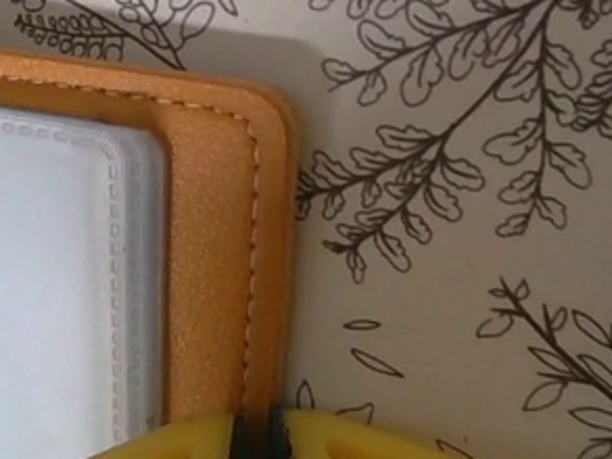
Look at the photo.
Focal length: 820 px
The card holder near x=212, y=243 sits 3.4 inches from the camera.
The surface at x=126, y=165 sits 3.3 inches from the camera.
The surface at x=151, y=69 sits 3.3 inches from the camera.
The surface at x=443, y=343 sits 3.4 inches from the camera.
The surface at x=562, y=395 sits 3.3 inches from the camera.
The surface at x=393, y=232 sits 3.3 inches from the camera.
